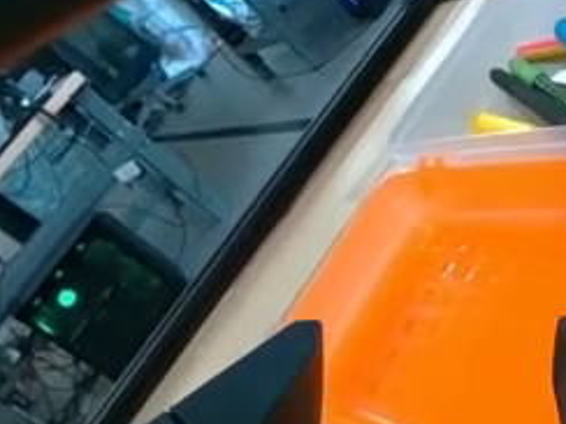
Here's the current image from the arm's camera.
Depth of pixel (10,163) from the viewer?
About 3097 millimetres
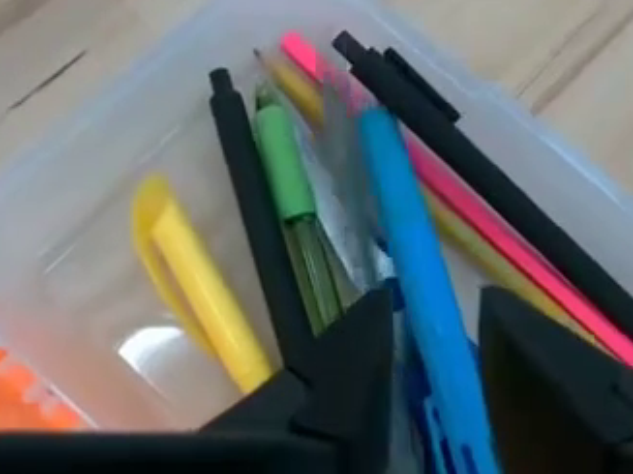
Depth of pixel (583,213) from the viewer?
About 201 millimetres
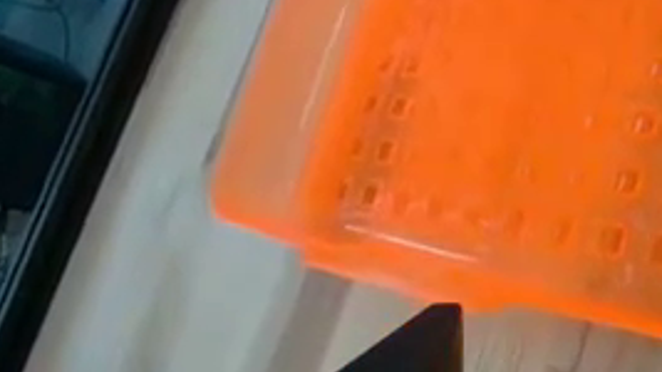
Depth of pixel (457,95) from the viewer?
About 273 millimetres
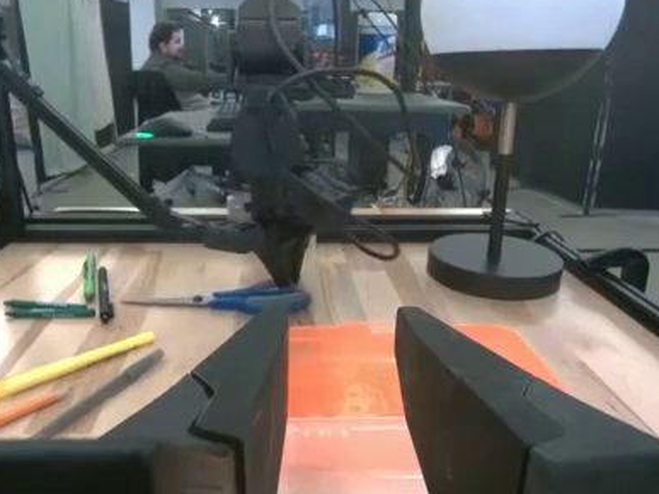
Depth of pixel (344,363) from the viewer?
About 469 millimetres
